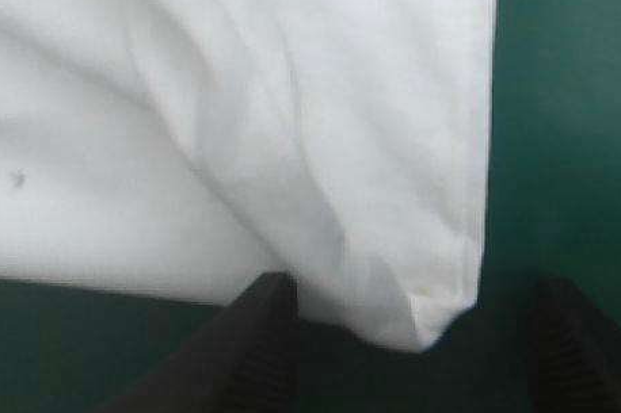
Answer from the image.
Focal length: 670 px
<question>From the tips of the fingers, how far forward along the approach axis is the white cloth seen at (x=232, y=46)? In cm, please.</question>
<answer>0.9 cm</answer>
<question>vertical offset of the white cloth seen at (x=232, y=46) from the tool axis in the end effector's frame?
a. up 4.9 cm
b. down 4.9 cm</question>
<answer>a</answer>
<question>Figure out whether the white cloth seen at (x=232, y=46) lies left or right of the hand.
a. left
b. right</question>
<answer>a</answer>
